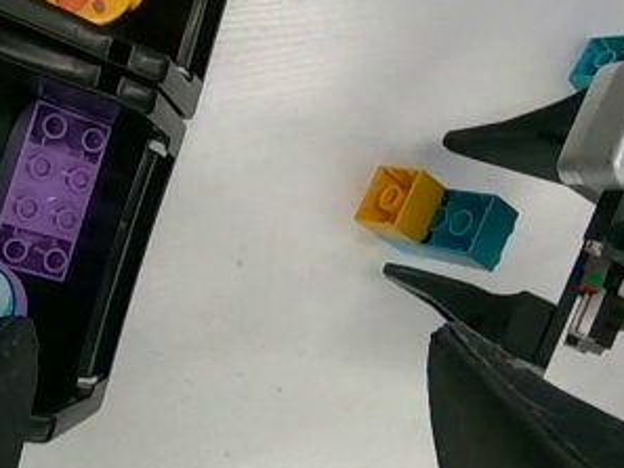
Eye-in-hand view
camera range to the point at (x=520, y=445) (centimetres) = 9.7
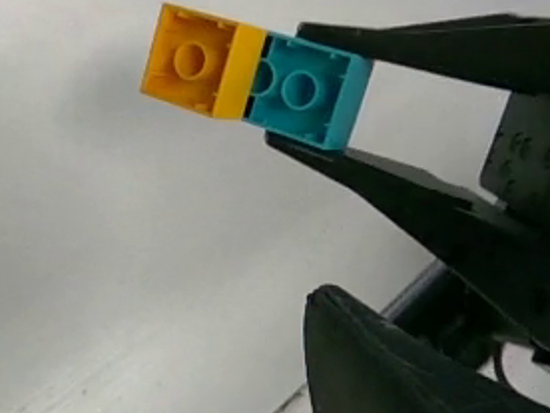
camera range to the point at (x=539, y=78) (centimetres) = 22.1
